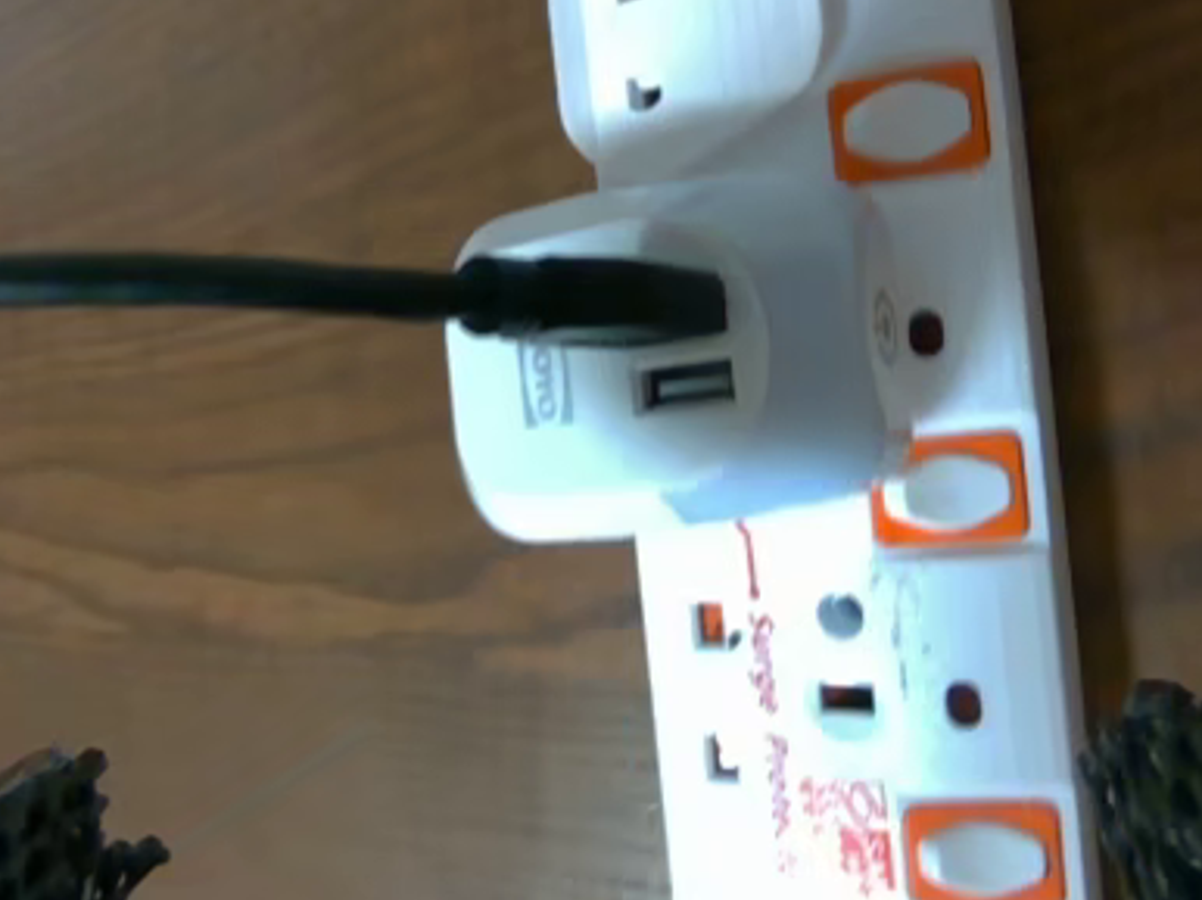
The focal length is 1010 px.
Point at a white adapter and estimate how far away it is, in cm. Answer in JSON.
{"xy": [714, 428], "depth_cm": 13.0}
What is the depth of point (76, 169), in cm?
30.6
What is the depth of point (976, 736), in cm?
14.9
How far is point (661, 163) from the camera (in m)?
0.16
